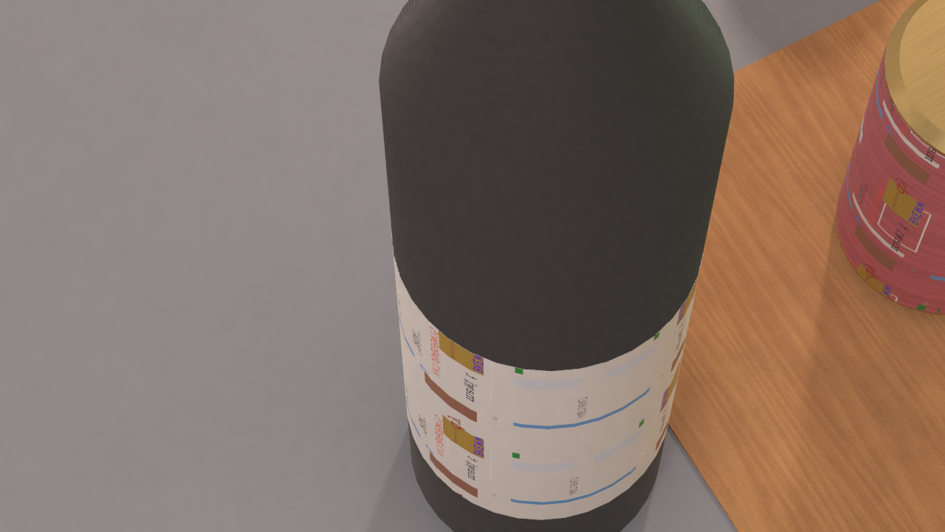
Which is farther away in this picture, the spot at pixel (495, 246) or the spot at pixel (403, 334)? Answer: spot at pixel (403, 334)
How far is the spot at pixel (931, 119) from where the picture was taken (mm)? A rough figure will do. Answer: 639
Which one's nearer, the spot at pixel (355, 1) or the spot at pixel (686, 205)? Answer: spot at pixel (686, 205)
